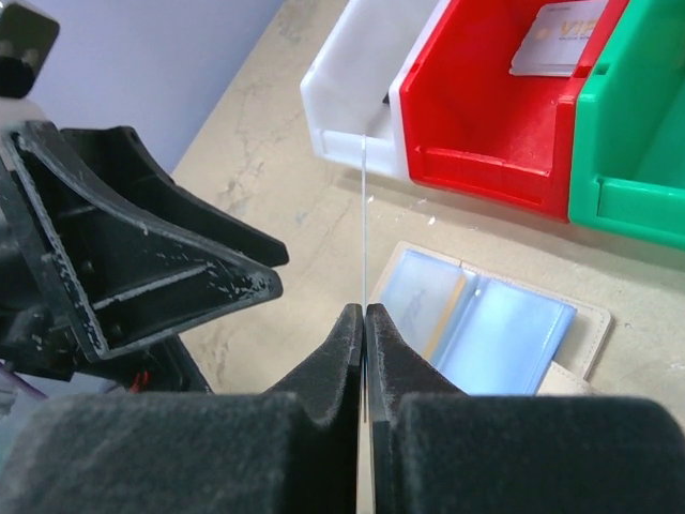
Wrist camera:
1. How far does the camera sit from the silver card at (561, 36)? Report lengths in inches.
12.6in.
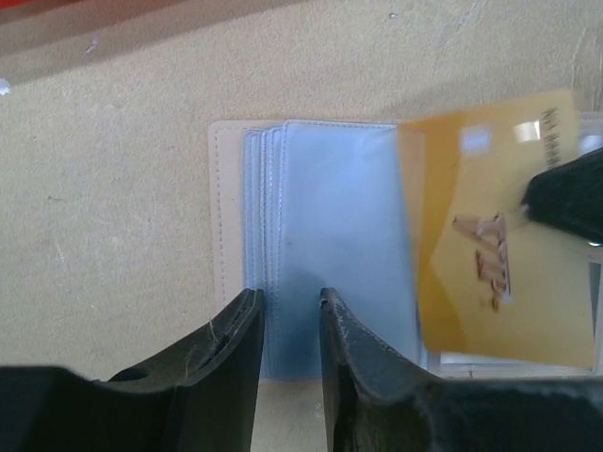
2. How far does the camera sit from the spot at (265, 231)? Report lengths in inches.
6.0in.
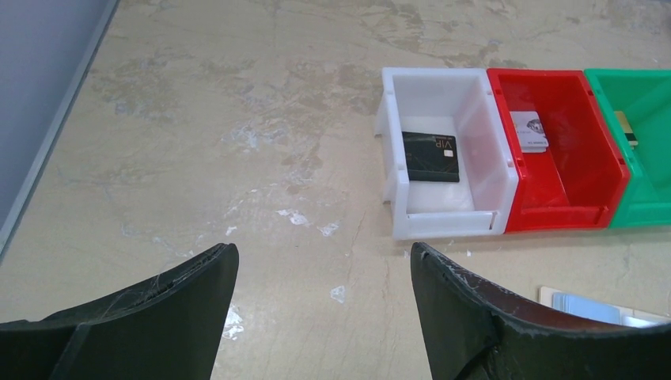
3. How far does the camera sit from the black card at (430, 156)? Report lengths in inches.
16.3in.
